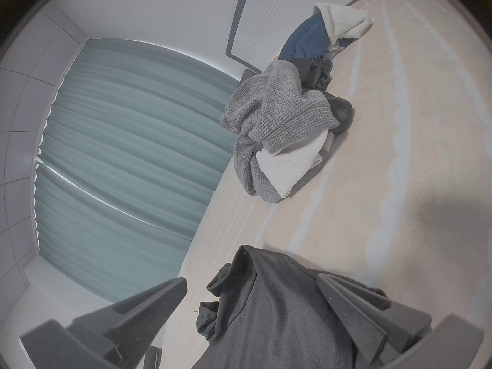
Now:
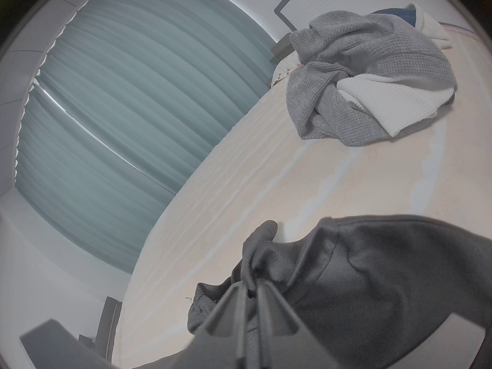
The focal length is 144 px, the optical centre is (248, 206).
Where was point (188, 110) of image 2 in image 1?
[185, 165]
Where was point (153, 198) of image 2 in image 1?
[173, 248]
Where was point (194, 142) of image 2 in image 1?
[197, 191]
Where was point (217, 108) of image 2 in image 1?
[208, 157]
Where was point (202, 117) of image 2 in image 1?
[198, 168]
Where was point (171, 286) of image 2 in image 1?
[194, 318]
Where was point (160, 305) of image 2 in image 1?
[188, 334]
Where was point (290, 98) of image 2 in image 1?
[236, 169]
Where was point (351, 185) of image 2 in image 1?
[266, 237]
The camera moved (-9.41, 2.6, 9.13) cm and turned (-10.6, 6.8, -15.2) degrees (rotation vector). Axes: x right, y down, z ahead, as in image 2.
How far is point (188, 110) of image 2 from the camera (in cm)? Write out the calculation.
Same point in image 1: (185, 165)
Lens distortion: too large to triangulate
Depth ≈ 99.9 cm
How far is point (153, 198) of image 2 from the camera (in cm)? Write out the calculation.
Same point in image 1: (173, 248)
Lens distortion: too large to triangulate
Depth ≈ 129.1 cm
